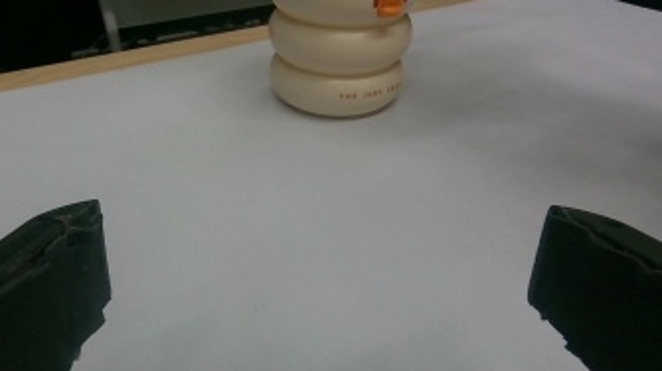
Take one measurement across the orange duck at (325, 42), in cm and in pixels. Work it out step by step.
Real size ≈ 9.5 cm
Opposite edges: (271, 42), (410, 42)
Size in pixels = 410 − 271 = 139 px
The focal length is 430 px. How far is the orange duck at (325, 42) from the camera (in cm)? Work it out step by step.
Distance from the camera = focal length × real size ÷ size in pixels = 430 × 9.5 ÷ 139 = 29.4 cm
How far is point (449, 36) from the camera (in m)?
0.445
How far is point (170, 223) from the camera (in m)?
0.229
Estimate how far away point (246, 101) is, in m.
0.336
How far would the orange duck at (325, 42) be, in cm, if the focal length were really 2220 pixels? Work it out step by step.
Distance from the camera = focal length × real size ÷ size in pixels = 2220 × 9.5 ÷ 139 = 151.7 cm
